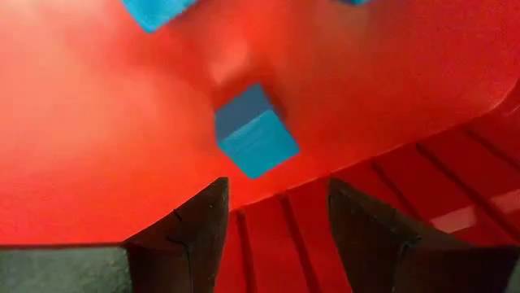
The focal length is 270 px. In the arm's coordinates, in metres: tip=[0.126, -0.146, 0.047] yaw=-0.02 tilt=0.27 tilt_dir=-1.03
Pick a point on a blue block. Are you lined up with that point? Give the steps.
Blue block: at (257, 142)
Going straight down, the gripper lands at: (267, 141)
Gap right in the image: about -0.005 m
Gap up in the image: about 0.000 m
Image right, in the arm's axes = (cos(yaw), sin(yaw)) = (cos(-0.02), sin(-0.02)) = (1.000, -0.020)
Image up, in the arm's axes = (-sin(yaw), cos(yaw)) = (0.020, 1.000)
Move = gap right * image right + gap up * image up = -0.005 * (1.000, -0.020) + 0.000 * (0.020, 1.000) = (-0.005, 0.000) m
Goal = tip + move = (0.126, -0.146) + (-0.005, 0.000) = (0.121, -0.146) m
Length of the move = sqrt((-0.005)^2 + 0.000^2) = 0.005 m
Lined up (within 0.02 m)? 0.005 < 0.02, so yes
